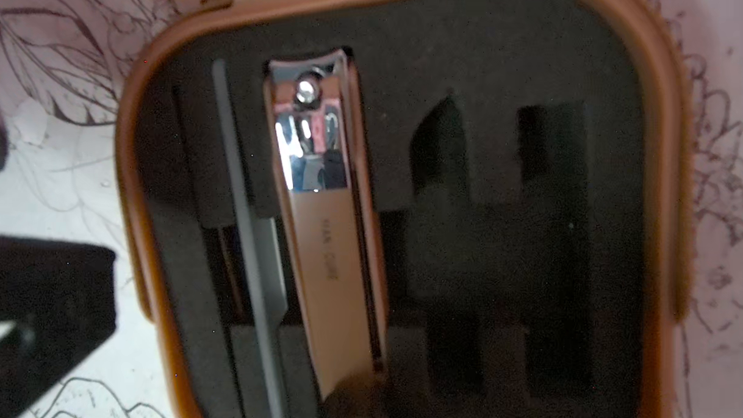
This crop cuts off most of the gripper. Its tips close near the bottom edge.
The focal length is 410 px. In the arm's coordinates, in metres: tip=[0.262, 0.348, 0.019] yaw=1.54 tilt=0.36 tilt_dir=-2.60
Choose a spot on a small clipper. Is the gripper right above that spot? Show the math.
Small clipper: pixel (309, 90)
Going straight down, the gripper lands at: (362, 413)
Error right in the image ≈ -0.010 m
Error up in the image ≈ 0.068 m
Image right, in the arm's axes = (cos(yaw), sin(yaw)) = (cos(1.54), sin(1.54)) = (0.031, 1.000)
Image up, in the arm's axes = (-sin(yaw), cos(yaw)) = (-1.000, 0.031)
Move = error right × image right + error up × image up = -0.010 × (0.031, 1.000) + 0.068 × (-1.000, 0.031) = (-0.068, -0.008) m
Goal = tip + move = (0.262, 0.348) + (-0.068, -0.008) = (0.194, 0.340) m
Length of the move = √((-0.068)² + (-0.008)²) = 0.068 m
Lined up (within 0.02 m)? 0.068 ≥ 0.02, so no
